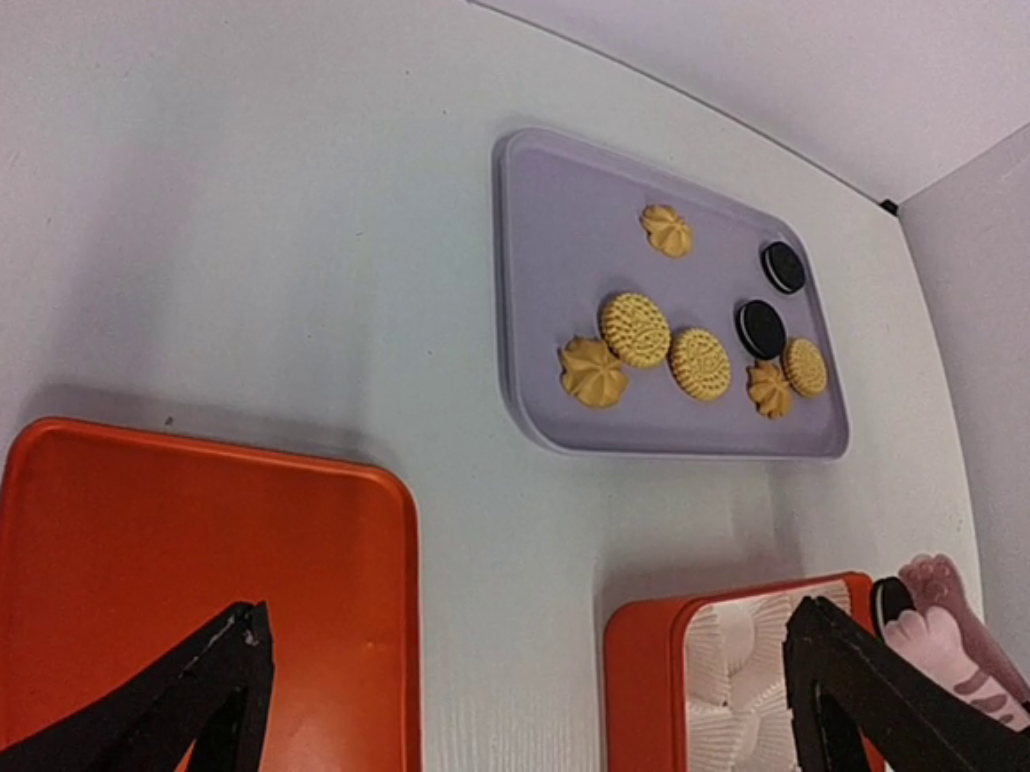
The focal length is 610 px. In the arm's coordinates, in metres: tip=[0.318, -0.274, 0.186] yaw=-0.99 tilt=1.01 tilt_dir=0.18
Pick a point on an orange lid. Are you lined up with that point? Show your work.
Orange lid: pixel (130, 533)
Going straight down, the gripper lands at: (315, 614)
Error right in the image ≈ -0.083 m
Error up in the image ≈ 0.022 m
Image right, in the arm's axes = (cos(yaw), sin(yaw)) = (cos(-0.99), sin(-0.99)) = (0.549, -0.836)
Image up, in the arm's axes = (-sin(yaw), cos(yaw)) = (0.836, 0.549)
Move = error right * image right + error up * image up = -0.083 * (0.549, -0.836) + 0.022 * (0.836, 0.549) = (-0.027, 0.081) m
Goal = tip + move = (0.318, -0.274) + (-0.027, 0.081) = (0.291, -0.193) m
Length of the move = sqrt((-0.027)^2 + 0.081^2) = 0.085 m
Lined up (within 0.02 m)? 0.085 >= 0.02, so no
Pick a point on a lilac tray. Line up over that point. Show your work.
Lilac tray: pixel (572, 247)
Going straight down, the gripper lands at: (315, 614)
Error right in the image ≈ 0.133 m
Error up in the image ≈ 0.223 m
Image right, in the arm's axes = (cos(yaw), sin(yaw)) = (cos(-0.99), sin(-0.99)) = (0.549, -0.836)
Image up, in the arm's axes = (-sin(yaw), cos(yaw)) = (0.836, 0.549)
Move = error right * image right + error up * image up = 0.133 * (0.549, -0.836) + 0.223 * (0.836, 0.549) = (0.259, 0.011) m
Goal = tip + move = (0.318, -0.274) + (0.259, 0.011) = (0.577, -0.263) m
Length of the move = sqrt(0.259^2 + 0.011^2) = 0.259 m
Lined up before moving (within 0.02 m)? 0.259 >= 0.02, so no
